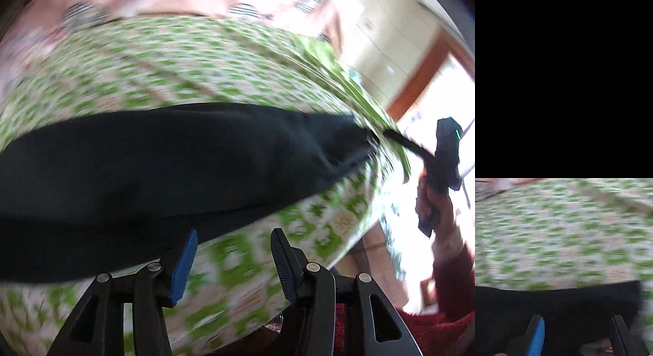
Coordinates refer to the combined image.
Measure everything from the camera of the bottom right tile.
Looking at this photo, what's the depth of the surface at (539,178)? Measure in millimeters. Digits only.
637
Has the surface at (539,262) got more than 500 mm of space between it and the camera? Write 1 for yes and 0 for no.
0
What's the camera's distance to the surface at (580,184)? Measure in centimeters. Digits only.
53.7
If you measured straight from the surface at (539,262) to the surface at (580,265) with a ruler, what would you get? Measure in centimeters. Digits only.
8.7
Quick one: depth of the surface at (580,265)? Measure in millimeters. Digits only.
313
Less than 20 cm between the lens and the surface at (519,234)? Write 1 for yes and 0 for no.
0
